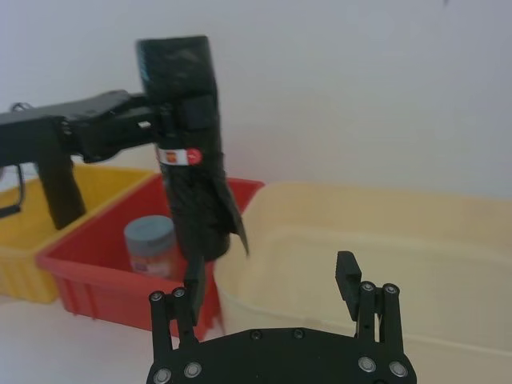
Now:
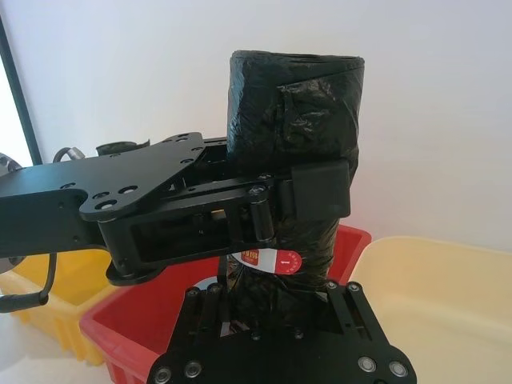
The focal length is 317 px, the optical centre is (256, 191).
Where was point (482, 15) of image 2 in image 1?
[326, 20]
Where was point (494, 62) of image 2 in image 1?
[337, 53]
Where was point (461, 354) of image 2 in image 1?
[325, 254]
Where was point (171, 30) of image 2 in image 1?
[80, 14]
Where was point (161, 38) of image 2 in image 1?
[70, 22]
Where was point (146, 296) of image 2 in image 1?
[87, 242]
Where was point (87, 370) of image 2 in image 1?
[40, 307]
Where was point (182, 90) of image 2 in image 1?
[96, 71]
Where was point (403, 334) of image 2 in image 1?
[289, 249]
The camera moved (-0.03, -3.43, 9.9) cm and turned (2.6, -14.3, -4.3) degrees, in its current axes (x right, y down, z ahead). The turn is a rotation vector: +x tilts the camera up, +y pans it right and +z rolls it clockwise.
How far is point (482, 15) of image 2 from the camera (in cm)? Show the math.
In image 1: (326, 20)
Lens distortion: small
Corrected for the turn = (326, 20) rotated by (-2.6, 14.3, 4.3) degrees = (426, 32)
Parallax in x = 426 - 482 = -56 px
Pixels from centre = 426 - 256 = 170 px
Depth = (focal length · move right - pixels from centre · move ahead) / parallax = (317 · (-0.03) - 170 · 9.9) / (-56) = (-9.51 - 1683) / (-56) = -1692.51 / (-56) = 30.2 cm
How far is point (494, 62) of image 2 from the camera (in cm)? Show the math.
In image 1: (337, 53)
Lens distortion: small
Corrected for the turn = (337, 53) rotated by (-2.6, 14.3, 4.3) degrees = (437, 66)
Parallax in x = 437 - 494 = -57 px
Pixels from centre = 437 - 256 = 181 px
Depth = (focal length · move right - pixels from centre · move ahead) / parallax = (317 · (-0.03) - 181 · 9.9) / (-57) = (-9.51 - 1791.9) / (-57) = -1801.41 / (-57) = 31.6 cm
